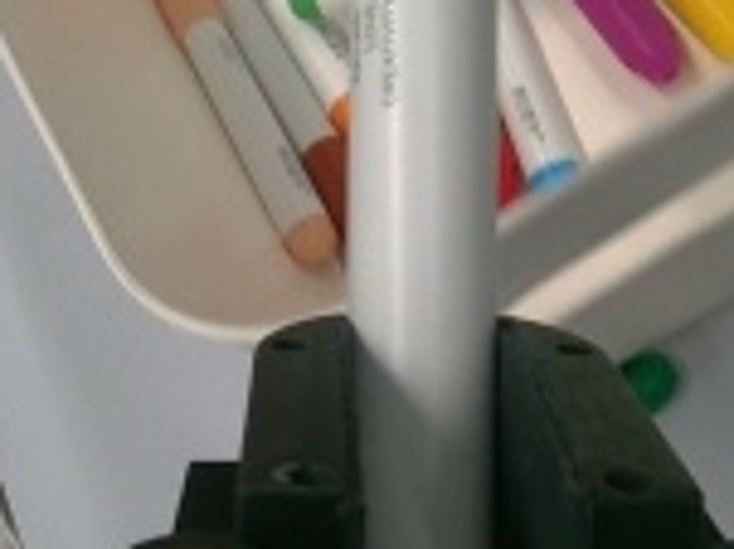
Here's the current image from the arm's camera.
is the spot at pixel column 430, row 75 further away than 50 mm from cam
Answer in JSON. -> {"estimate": true}
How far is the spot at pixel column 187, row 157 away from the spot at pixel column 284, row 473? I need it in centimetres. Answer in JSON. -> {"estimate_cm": 19.6}
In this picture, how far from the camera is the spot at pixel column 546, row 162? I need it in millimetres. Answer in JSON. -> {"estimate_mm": 294}
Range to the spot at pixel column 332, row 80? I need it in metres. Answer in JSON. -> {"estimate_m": 0.322}
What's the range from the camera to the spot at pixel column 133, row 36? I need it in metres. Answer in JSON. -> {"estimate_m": 0.292}
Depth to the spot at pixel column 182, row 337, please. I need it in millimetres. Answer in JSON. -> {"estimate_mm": 337}
